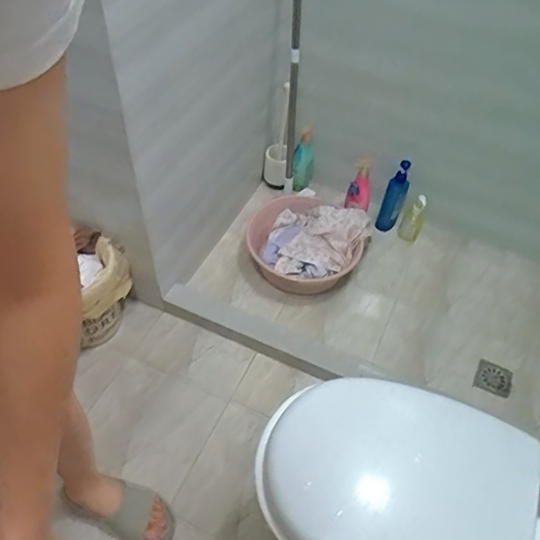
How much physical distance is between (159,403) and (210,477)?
23.2 centimetres

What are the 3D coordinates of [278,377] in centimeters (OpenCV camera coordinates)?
(2.3, 29.0, 133.7)

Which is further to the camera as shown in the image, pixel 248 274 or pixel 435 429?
pixel 248 274

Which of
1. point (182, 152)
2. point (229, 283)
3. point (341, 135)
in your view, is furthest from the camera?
point (341, 135)

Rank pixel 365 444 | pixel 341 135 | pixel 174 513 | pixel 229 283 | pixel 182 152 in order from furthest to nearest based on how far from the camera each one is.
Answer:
pixel 341 135, pixel 229 283, pixel 182 152, pixel 174 513, pixel 365 444

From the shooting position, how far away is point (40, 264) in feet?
1.01

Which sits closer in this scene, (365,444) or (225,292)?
(365,444)

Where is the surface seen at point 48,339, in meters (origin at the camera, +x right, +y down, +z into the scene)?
(-0.150, 0.047, 0.340)

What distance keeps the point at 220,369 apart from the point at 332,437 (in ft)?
1.97

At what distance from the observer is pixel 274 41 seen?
4.859ft

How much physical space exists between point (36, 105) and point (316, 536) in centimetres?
68.9

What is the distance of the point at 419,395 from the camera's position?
842mm

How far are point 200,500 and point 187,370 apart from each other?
338mm

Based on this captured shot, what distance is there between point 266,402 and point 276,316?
0.27 meters

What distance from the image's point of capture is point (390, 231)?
1769 millimetres

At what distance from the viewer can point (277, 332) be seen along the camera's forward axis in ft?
4.69

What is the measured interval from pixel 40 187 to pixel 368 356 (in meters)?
1.23

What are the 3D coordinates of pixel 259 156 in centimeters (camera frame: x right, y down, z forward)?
(-3.8, -39.7, 176.6)

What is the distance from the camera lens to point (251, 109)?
5.069 feet

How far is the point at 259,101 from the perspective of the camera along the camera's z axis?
1.55 m

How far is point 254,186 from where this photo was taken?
1857 mm

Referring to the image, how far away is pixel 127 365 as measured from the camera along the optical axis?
1.33 m
